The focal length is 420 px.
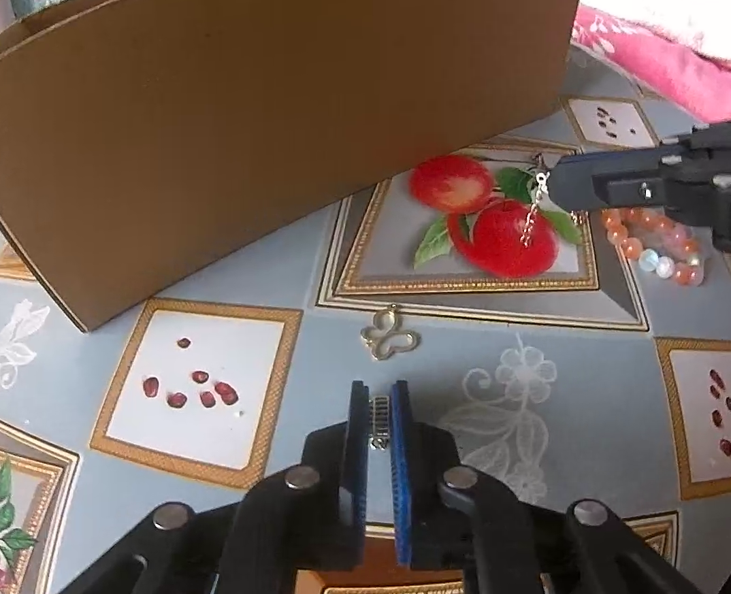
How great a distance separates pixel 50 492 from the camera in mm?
101

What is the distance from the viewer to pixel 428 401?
0.124 meters

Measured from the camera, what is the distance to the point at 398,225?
6.72 inches

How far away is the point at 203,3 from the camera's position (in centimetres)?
8.7

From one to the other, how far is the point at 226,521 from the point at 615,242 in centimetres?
18.0

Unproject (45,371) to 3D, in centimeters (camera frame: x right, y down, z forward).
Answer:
(-12.9, 3.0, 13.0)

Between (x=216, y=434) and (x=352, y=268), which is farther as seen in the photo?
(x=352, y=268)

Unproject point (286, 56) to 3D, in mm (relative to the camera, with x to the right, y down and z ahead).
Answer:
(-25, -76, 115)

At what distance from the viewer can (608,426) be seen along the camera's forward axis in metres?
0.115

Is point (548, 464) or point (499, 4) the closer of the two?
point (548, 464)

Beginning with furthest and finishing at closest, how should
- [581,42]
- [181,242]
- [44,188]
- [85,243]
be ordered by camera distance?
[581,42], [181,242], [85,243], [44,188]

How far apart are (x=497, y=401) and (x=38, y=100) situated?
16.0 centimetres

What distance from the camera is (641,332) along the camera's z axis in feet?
0.443

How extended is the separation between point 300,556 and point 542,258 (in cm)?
14.1

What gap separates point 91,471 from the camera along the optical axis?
10.8 centimetres

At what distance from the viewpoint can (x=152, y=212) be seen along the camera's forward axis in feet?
0.413

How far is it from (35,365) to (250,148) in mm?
125
